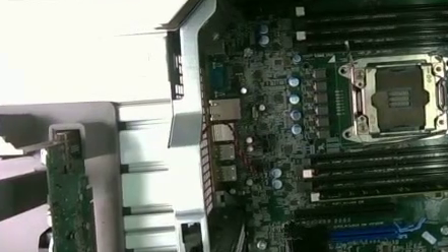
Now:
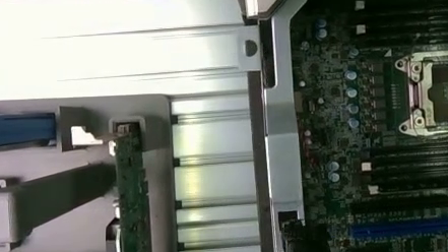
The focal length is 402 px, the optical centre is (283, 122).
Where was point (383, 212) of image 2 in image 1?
[328, 219]
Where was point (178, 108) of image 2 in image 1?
[126, 114]
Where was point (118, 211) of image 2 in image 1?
[50, 220]
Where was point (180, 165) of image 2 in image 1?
[128, 171]
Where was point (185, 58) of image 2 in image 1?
[131, 64]
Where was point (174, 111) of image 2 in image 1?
[121, 117]
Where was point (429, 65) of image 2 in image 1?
[372, 71]
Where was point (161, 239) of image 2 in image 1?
[107, 245]
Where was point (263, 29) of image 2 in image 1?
[173, 41]
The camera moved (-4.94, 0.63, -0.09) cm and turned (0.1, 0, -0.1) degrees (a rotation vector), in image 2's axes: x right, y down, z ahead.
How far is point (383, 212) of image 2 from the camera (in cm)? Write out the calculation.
Same point in image 1: (328, 219)
Lens distortion: small
Corrected for the turn = (328, 219) rotated by (-0.1, 0, 0.1) degrees = (328, 220)
Disparity in x = 328 − 383 = -55 px
Pixels from centre = 328 − 283 = 45 px
Depth = (focal length × move right − pixels from centre × move ahead) ÷ disparity = (402 × (-4.94) − 45 × (-0.09)) ÷ (-55) = (-1985.88 − (-4.05)) ÷ (-55) = -1981.83 ÷ (-55) = 36.0 cm
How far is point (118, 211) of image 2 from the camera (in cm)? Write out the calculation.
Same point in image 1: (50, 220)
Lens distortion: small
Corrected for the turn = (50, 220) rotated by (-0.1, 0, 0.1) degrees = (50, 220)
Disparity in x = 50 − 118 = -68 px
Pixels from centre = 50 − 283 = -233 px
Depth = (focal length × move right − pixels from centre × move ahead) ÷ disparity = (402 × (-4.94) − (-233) × (-0.09)) ÷ (-68) = (-1985.88 − 20.97) ÷ (-68) = -2006.85 ÷ (-68) = 29.5 cm
